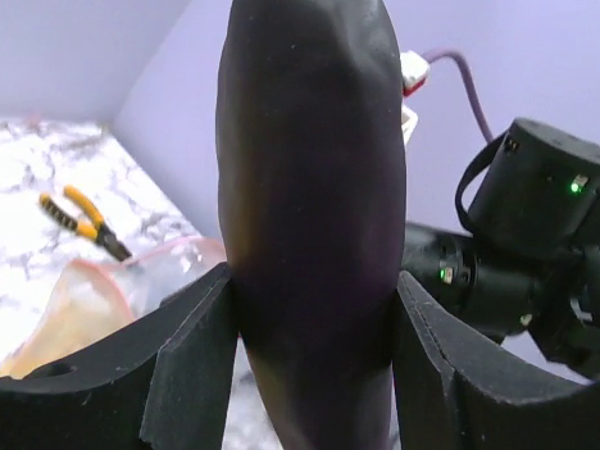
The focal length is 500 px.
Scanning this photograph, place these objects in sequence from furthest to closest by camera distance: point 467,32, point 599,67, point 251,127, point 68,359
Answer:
point 467,32, point 599,67, point 251,127, point 68,359

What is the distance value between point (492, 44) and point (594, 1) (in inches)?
5.18

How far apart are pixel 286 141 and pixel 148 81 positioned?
0.876m

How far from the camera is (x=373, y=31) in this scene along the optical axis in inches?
3.89

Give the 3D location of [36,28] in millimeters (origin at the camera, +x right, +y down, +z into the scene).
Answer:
(-350, -262, 685)

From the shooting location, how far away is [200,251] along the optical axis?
81.7cm

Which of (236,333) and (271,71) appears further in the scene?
(236,333)

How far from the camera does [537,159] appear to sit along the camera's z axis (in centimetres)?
24.2

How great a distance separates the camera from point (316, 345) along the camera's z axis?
0.125 m

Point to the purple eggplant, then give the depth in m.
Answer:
(310, 139), 0.102 m

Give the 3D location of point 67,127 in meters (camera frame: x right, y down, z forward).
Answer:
(-0.378, -0.159, 0.838)

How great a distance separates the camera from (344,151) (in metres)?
0.104

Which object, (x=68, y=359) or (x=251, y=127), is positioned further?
(x=251, y=127)

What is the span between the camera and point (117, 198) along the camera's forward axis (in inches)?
30.87

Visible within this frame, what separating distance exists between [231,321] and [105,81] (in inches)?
32.41

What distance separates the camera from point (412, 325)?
10.1 cm

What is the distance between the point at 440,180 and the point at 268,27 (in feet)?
2.156

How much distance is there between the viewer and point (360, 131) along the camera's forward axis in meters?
0.102
